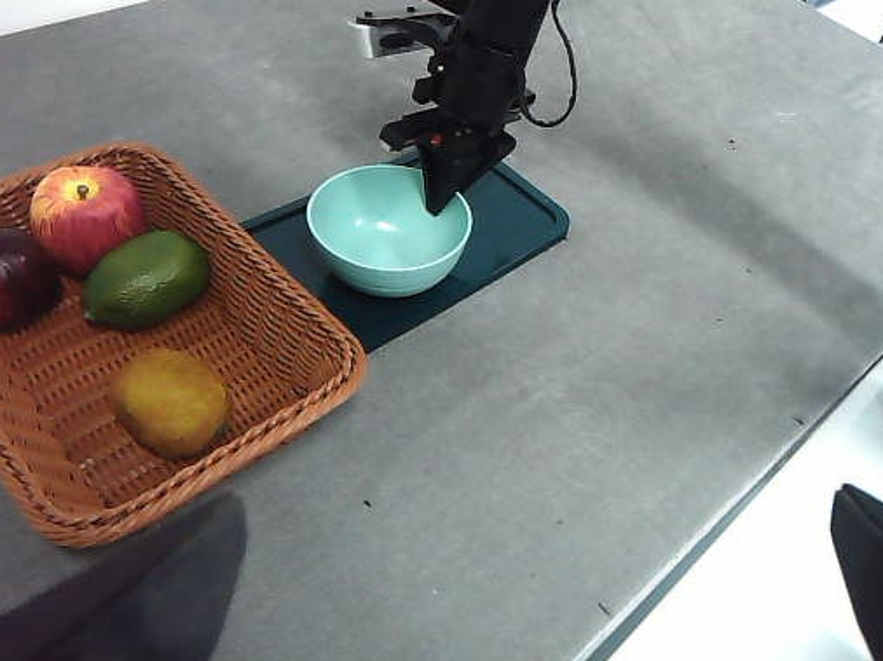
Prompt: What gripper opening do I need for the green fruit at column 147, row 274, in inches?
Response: Approx. 2.2in

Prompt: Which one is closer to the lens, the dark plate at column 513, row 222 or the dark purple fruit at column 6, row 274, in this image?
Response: The dark purple fruit

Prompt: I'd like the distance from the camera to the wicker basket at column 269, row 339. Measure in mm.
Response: Approx. 537mm

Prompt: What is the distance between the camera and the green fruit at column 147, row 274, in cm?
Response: Approx. 51.9cm

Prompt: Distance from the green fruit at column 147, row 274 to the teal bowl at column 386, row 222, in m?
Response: Approx. 0.188m

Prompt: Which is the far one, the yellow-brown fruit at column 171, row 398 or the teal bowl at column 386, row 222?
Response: The teal bowl

